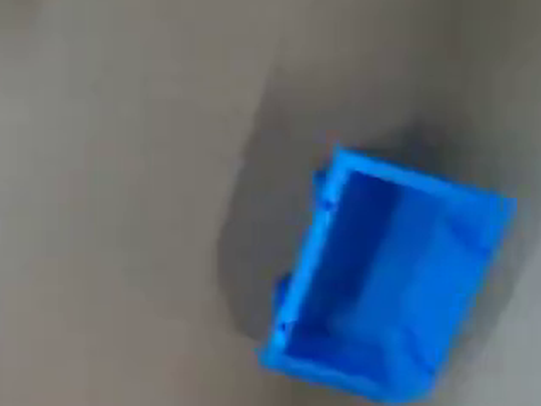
Hey, how wide's the small glossy blue plastic tray @ (401,243)?
(A) 7.4 cm (B) 11.2 cm (C) 3.2 cm (D) 4.9 cm
B
